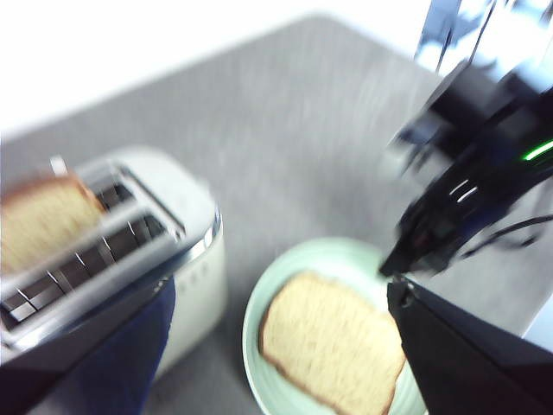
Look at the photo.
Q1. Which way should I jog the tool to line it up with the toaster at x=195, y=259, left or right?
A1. Left

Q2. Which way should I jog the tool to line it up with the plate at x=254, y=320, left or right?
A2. Left

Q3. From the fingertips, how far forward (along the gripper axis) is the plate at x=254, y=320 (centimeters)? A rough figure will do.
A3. 28 centimeters

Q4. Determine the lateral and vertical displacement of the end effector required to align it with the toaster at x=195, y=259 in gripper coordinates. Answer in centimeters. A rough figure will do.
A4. Left: 8 centimeters, down: 9 centimeters

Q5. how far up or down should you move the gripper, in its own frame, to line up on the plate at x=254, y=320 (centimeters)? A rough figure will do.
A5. Down: 22 centimeters

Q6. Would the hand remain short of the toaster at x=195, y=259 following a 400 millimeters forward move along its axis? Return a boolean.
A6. False

